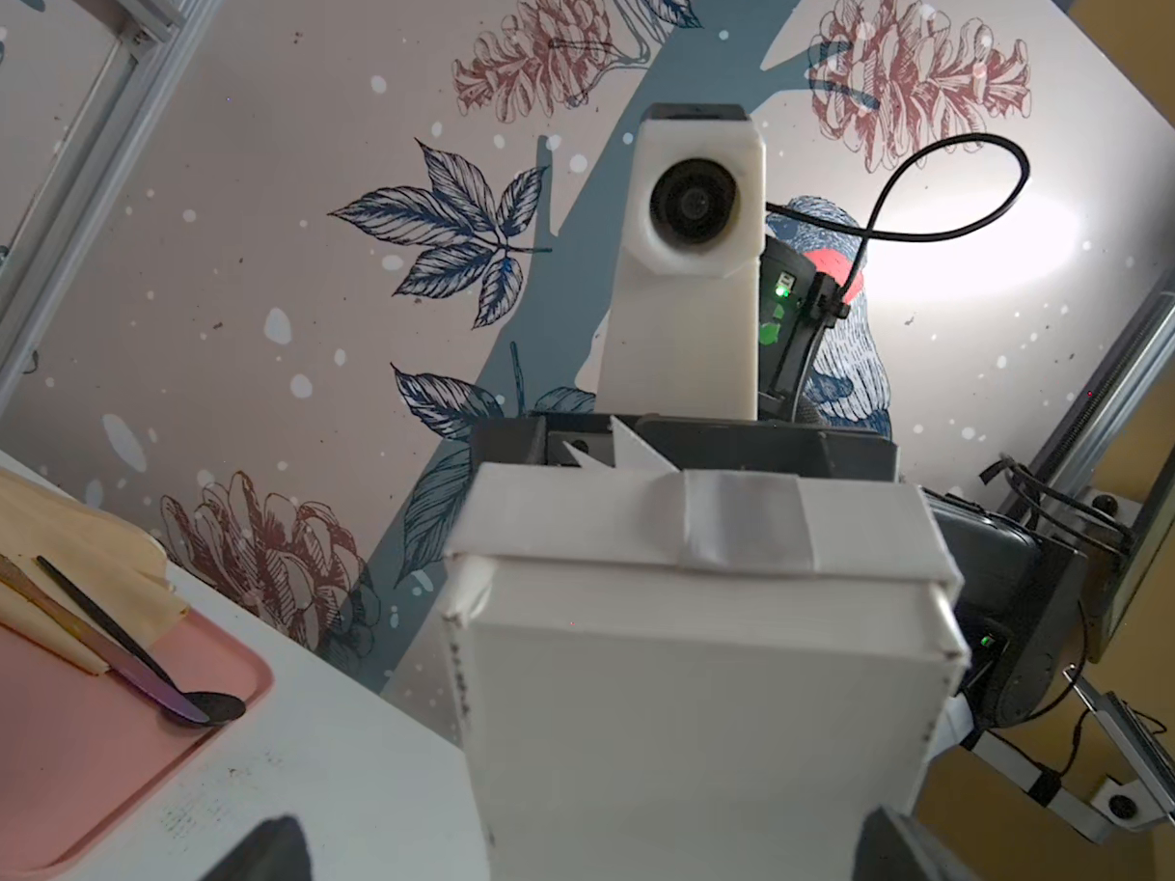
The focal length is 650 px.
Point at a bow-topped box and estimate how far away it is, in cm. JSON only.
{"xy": [701, 635], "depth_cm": 8.8}
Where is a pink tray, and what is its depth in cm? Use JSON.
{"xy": [0, 756], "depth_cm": 37.1}
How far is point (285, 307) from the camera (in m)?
0.684
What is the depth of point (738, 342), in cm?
18.5
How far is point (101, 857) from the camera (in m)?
0.362
